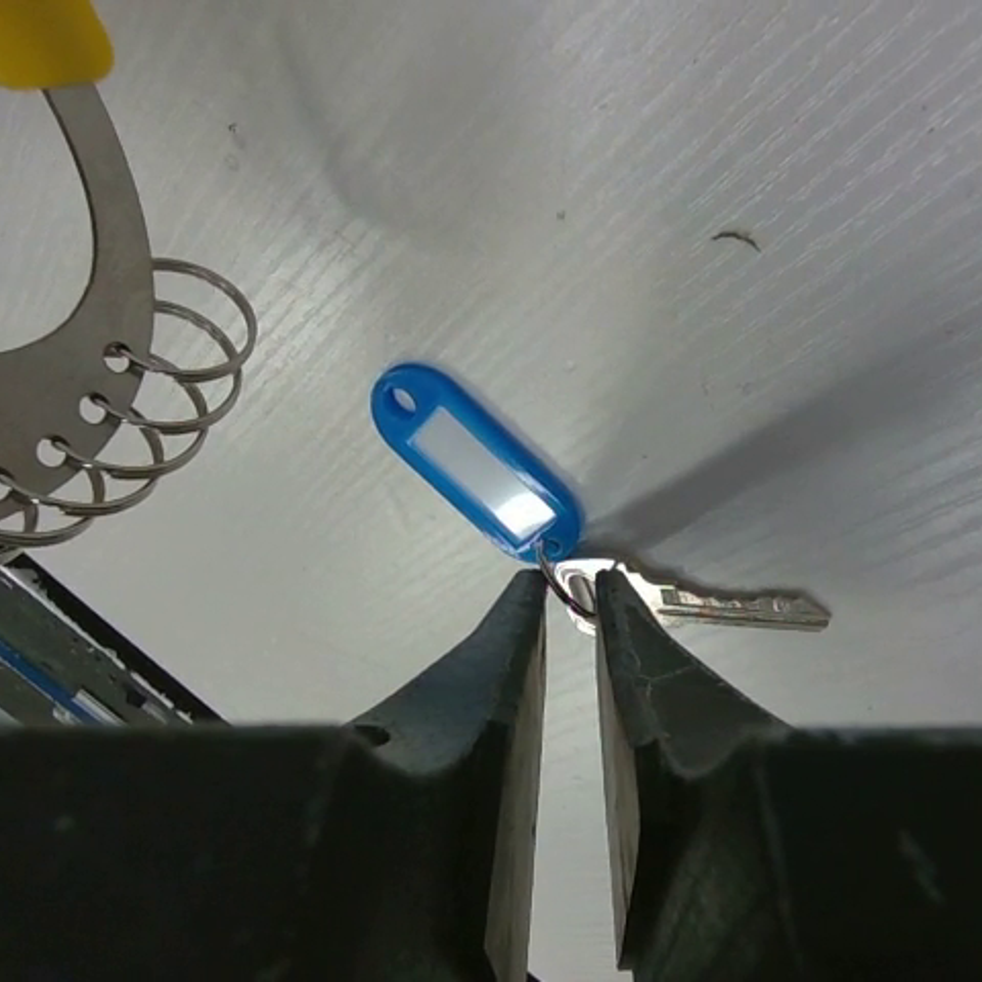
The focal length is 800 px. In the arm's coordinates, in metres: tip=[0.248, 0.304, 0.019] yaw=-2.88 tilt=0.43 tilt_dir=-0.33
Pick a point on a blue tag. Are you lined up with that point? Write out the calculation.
Blue tag: at (432, 424)
Where the gripper would land: (591, 547)
Offset right in the picture ≈ -0.032 m
Offset up in the picture ≈ 0.023 m
Picture right, in the arm's axes = (cos(yaw), sin(yaw)) = (cos(-2.88), sin(-2.88)) = (-0.966, -0.259)
Picture up, in the arm's axes = (-sin(yaw), cos(yaw)) = (0.259, -0.966)
Move = offset right × picture right + offset up × picture up = -0.032 × (-0.966, -0.259) + 0.023 × (0.259, -0.966) = (0.037, -0.014) m
Target = tip + move = (0.248, 0.304) + (0.037, -0.014) = (0.285, 0.290) m
Length of the move = √(0.037² + (-0.014)²) = 0.040 m
Lined up (within 0.02 m)? 0.040 ≥ 0.02, so no
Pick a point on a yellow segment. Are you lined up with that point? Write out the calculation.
Yellow segment: at (23, 41)
Where the gripper would land: (591, 547)
Offset right in the picture ≈ -0.060 m
Offset up in the picture ≈ 0.090 m
Picture right, in the arm's axes = (cos(yaw), sin(yaw)) = (cos(-2.88), sin(-2.88)) = (-0.966, -0.259)
Picture up, in the arm's axes = (-sin(yaw), cos(yaw)) = (0.259, -0.966)
Move = offset right × picture right + offset up × picture up = -0.060 × (-0.966, -0.259) + 0.090 × (0.259, -0.966) = (0.081, -0.071) m
Target = tip + move = (0.248, 0.304) + (0.081, -0.071) = (0.329, 0.233) m
Length of the move = √(0.081² + (-0.071)²) = 0.108 m
Lined up (within 0.02 m)? 0.108 ≥ 0.02, so no
